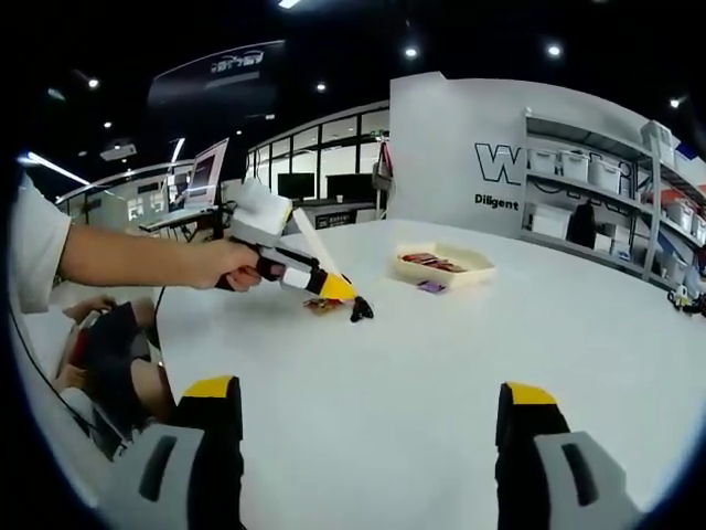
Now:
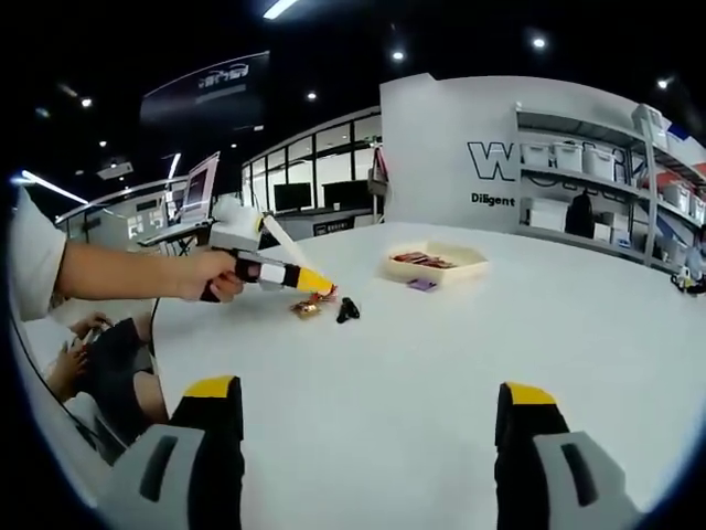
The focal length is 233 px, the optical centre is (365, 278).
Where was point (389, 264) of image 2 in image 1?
[399, 264]
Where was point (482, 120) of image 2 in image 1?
[491, 123]
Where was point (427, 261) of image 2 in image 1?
[436, 263]
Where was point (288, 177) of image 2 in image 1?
[292, 166]
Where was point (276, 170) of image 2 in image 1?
[280, 159]
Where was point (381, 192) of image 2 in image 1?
[385, 187]
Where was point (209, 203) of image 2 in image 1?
[215, 189]
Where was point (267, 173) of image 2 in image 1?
[271, 162]
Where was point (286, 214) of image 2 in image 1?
hidden
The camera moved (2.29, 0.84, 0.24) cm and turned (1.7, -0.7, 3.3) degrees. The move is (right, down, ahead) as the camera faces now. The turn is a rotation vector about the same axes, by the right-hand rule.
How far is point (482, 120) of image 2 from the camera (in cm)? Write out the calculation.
Match in image 1: (491, 123)
Lens distortion: too large to triangulate
Depth ~ 193.3 cm
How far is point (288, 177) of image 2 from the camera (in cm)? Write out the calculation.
Match in image 1: (292, 166)
Lens distortion: too large to triangulate
Depth ~ 443.7 cm
